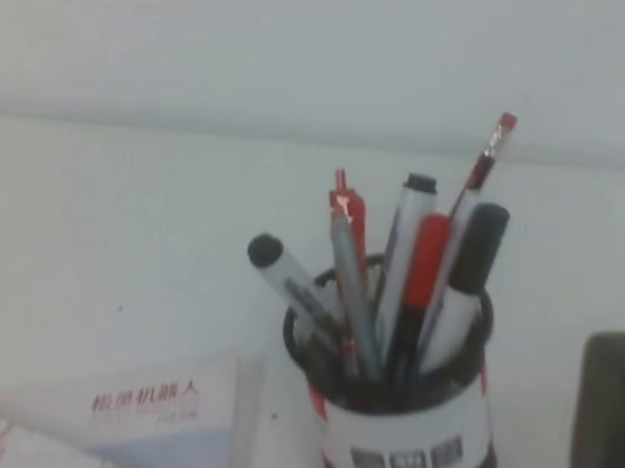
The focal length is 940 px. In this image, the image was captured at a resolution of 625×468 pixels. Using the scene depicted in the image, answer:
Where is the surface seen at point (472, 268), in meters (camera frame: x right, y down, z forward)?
(0.069, 0.015, 0.416)

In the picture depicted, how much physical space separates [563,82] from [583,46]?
0.101 ft

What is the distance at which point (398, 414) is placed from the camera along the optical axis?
40.7 centimetres

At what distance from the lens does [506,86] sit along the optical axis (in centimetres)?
66.5

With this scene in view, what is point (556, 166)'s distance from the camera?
690 mm

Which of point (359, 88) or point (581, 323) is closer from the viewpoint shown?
point (581, 323)

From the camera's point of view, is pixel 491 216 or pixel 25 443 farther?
pixel 25 443

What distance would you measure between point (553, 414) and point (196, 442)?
0.187 m

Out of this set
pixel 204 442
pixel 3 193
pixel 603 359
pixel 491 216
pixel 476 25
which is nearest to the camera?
pixel 603 359

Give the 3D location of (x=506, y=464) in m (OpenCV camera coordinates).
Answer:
(0.095, 0.113, 0.471)

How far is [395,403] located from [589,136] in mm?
333

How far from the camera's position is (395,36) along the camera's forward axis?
0.671 m

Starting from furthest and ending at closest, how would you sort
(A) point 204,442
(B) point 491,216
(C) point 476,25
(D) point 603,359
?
(C) point 476,25, (A) point 204,442, (B) point 491,216, (D) point 603,359

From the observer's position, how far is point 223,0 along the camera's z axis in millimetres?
705

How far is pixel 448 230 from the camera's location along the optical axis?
42.9 cm

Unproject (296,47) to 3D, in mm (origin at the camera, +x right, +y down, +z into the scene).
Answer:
(-12, -140, 708)

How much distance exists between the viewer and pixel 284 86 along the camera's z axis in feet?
2.426

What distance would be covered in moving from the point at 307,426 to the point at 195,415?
65mm

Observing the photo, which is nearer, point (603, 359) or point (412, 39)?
point (603, 359)

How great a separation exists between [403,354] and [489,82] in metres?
0.303

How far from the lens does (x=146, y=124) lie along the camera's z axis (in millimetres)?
823

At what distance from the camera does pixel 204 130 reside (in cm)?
79.5

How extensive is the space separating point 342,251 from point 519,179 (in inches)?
12.10
